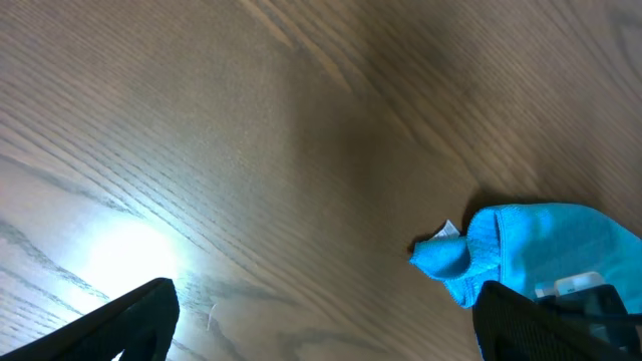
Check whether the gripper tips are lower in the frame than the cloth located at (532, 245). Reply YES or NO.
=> YES
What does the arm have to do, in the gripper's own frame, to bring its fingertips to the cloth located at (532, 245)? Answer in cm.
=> 21.4 cm to the right, 13.3 cm down, 19.8 cm forward
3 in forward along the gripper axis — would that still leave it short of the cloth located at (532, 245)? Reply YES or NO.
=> YES
